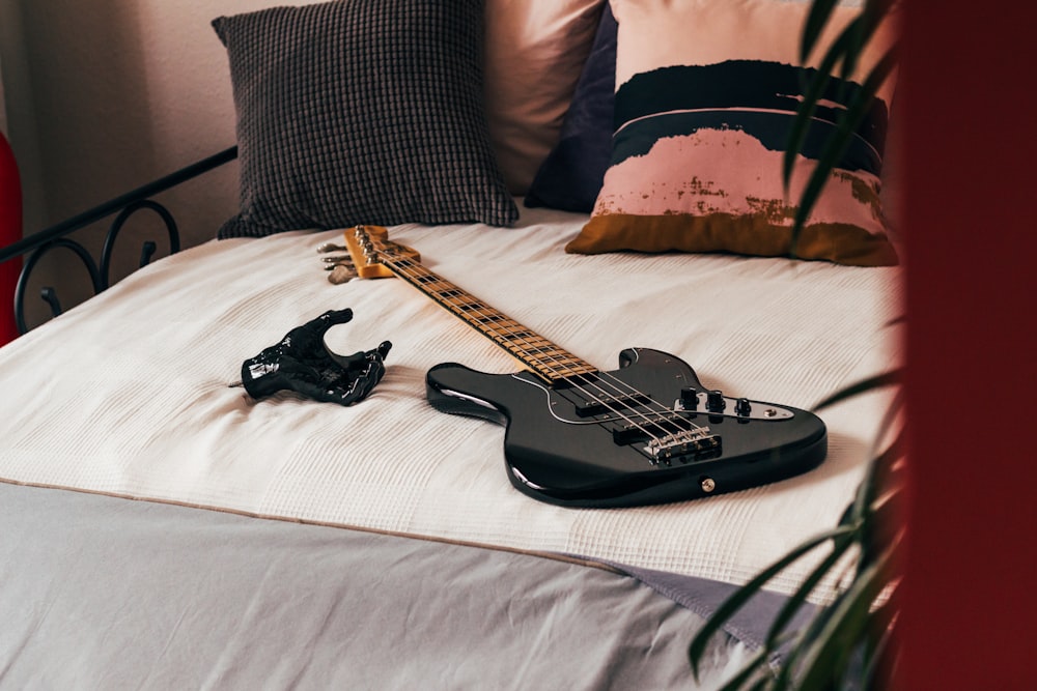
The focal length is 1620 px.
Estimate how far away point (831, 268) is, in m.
3.931
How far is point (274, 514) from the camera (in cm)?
282.0
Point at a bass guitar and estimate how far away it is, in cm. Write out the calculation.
Position in the image: (603, 408)
Endpoints: (354, 263), (806, 470)
Size in pixels = sqrt((806 - 354)^2 + (470 - 263)^2) = 497 px
Real size ≈ 88.0 cm
Distance = focal length * real size / size in pixels = 1620 * 88.0 / 497 = 286.8 cm
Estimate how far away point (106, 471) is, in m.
2.991
